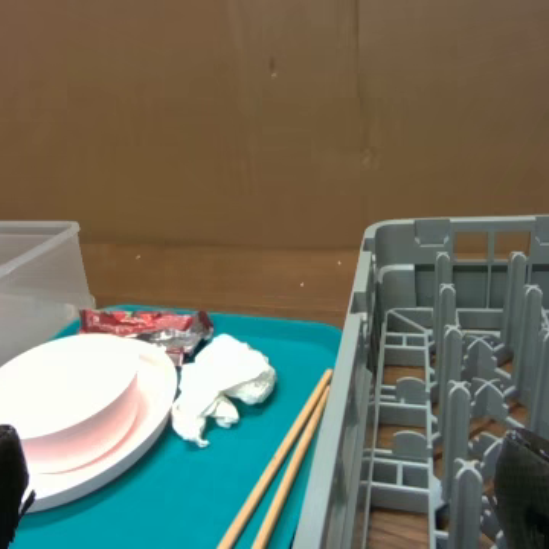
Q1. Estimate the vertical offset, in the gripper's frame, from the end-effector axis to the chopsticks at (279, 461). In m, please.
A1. Down: 0.178 metres.

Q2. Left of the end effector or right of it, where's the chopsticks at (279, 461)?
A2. Right.

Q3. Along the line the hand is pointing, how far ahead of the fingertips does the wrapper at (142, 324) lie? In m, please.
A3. 0.340 metres.

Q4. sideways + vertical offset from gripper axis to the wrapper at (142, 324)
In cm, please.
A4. Left: 11.3 centimetres, then down: 17.1 centimetres.

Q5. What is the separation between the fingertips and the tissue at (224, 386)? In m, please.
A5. 0.273 metres.

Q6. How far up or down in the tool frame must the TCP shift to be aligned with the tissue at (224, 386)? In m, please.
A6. Down: 0.155 metres.

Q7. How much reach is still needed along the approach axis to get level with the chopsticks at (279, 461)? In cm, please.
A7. 17.4 centimetres.

